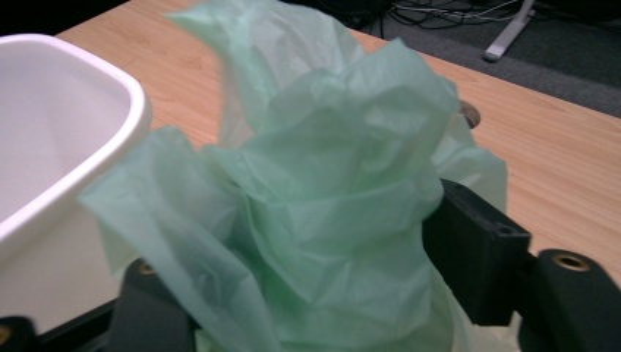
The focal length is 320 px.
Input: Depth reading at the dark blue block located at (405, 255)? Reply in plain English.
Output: I can't spot any dark blue block.
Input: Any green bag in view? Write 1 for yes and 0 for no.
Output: 1
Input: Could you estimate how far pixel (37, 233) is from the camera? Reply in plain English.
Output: Roughly 10.2 centimeters from the viewpoint.
